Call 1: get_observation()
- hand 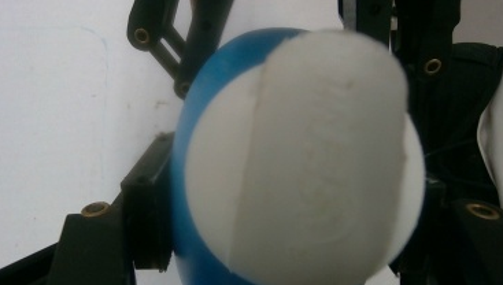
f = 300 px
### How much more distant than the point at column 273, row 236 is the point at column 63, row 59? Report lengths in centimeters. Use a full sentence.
Compared with the point at column 273, row 236, the point at column 63, row 59 is farther from the lens by 24.1 cm.

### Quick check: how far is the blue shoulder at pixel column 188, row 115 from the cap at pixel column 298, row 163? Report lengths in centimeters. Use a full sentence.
A straight line from the blue shoulder at pixel column 188, row 115 to the cap at pixel column 298, row 163 would be 3.3 cm long.

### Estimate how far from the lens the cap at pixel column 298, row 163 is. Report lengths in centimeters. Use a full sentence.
Seen from the camera, the cap at pixel column 298, row 163 lies at a depth of 5.9 cm.

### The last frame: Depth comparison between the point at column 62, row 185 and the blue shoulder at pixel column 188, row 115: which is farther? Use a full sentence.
Given the point at column 62, row 185 and the blue shoulder at pixel column 188, row 115, the farther one from the lens is the point at column 62, row 185.

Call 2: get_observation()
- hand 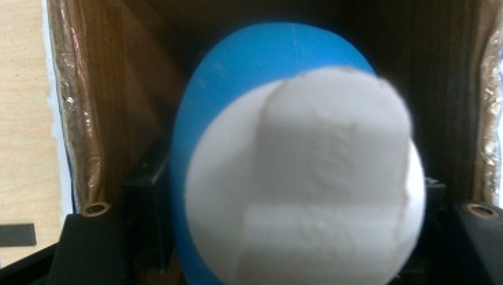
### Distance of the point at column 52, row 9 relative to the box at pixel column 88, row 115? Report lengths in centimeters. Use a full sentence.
A string stretched from the box at pixel column 88, row 115 to the point at column 52, row 9 would measure 2.5 cm.

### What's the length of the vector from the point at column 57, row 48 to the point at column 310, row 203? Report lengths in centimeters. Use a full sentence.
In the real scene, the point at column 57, row 48 and the point at column 310, row 203 are separated by 6.6 cm, point to point.

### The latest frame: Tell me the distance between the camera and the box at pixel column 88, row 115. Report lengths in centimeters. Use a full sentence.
The depth of the box at pixel column 88, row 115 is 7.1 cm.

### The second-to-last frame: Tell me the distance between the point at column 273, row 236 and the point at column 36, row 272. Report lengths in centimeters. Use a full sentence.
The estimated distance from the point at column 36, row 272 to the point at column 273, row 236 is 5.4 cm.

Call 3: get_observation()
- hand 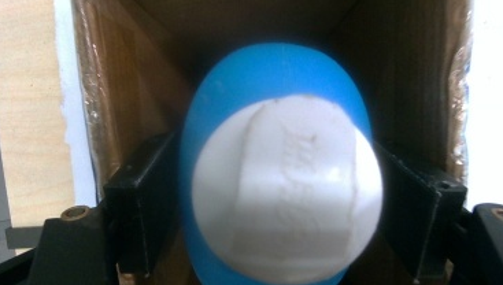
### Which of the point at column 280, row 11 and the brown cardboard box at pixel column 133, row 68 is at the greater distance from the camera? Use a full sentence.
As for the point at column 280, row 11 and the brown cardboard box at pixel column 133, row 68, the farther away is the point at column 280, row 11.

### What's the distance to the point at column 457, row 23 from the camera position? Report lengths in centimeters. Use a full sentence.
Along the camera's viewing axis, the point at column 457, row 23 is 7.5 cm out.

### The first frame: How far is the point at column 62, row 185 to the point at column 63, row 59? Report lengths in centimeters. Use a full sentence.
The point at column 62, row 185 and the point at column 63, row 59 are 13.3 cm apart.

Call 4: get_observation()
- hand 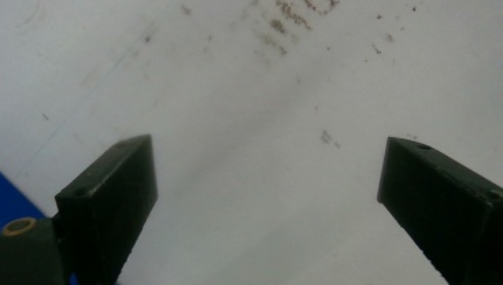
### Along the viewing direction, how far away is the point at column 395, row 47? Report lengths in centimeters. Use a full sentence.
The depth of the point at column 395, row 47 is 19.3 cm.

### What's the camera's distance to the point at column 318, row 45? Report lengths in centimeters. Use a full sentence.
From where the picture was taken, the point at column 318, row 45 is about 19.3 cm away.

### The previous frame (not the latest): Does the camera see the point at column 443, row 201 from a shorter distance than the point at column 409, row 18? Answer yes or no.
Yes

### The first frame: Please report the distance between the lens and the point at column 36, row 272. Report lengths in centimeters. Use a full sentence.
The distance from the camera to the point at column 36, row 272 is 6.4 cm.

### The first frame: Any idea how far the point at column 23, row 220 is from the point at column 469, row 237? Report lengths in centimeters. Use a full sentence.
Going straight from the point at column 23, row 220 to the point at column 469, row 237 covers 35.8 cm.

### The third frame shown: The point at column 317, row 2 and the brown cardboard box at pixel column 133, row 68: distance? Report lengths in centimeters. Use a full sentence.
Between the point at column 317, row 2 and the brown cardboard box at pixel column 133, row 68, the distance is 7.7 cm.

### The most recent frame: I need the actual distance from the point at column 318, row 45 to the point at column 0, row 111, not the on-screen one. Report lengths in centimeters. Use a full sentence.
The distance from the point at column 318, row 45 to the point at column 0, row 111 is 22.5 cm.

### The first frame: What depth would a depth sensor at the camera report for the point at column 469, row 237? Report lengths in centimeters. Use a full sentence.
Measured from the camera, the point at column 469, row 237 is 6.6 cm away.

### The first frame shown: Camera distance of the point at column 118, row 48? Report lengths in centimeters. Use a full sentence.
From the lens, the point at column 118, row 48 is about 30.6 cm away.

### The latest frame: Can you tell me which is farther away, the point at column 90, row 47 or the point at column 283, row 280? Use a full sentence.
Of the pair the point at column 90, row 47 and the point at column 283, row 280, the one farther out is the point at column 283, row 280.

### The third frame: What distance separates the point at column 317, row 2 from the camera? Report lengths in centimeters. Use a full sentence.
Along the camera's viewing axis, the point at column 317, row 2 is 12.1 cm out.

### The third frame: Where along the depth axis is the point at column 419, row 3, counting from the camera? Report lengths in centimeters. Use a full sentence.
The point at column 419, row 3 has a depth from the camera of 8.7 cm.

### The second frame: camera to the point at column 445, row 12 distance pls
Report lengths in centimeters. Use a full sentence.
The point at column 445, row 12 appears at a camera distance of 7.8 cm.

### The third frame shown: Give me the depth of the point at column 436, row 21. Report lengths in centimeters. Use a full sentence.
The distance from the camera to the point at column 436, row 21 is 8.0 cm.

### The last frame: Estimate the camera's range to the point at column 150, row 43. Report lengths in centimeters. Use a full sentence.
Looking through the camera, the point at column 150, row 43 is about 19.2 cm away.

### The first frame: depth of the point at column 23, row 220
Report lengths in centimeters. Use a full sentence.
From the lens, the point at column 23, row 220 is about 28.6 cm away.

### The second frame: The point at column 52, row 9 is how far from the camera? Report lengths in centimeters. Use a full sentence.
The distance between the camera and the point at column 52, row 9 comes out to 6.4 cm.

